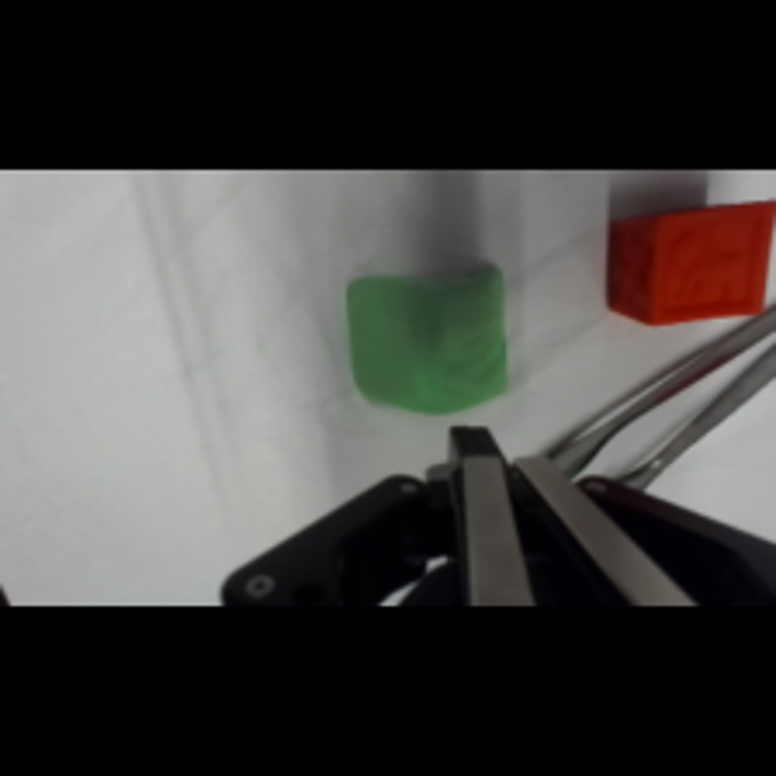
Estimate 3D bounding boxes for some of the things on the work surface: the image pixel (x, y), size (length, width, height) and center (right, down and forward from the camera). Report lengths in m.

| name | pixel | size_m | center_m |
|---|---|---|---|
| green block | [431, 348] | [0.096, 0.078, 0.045] | [0.025, -0.028, 0.255] |

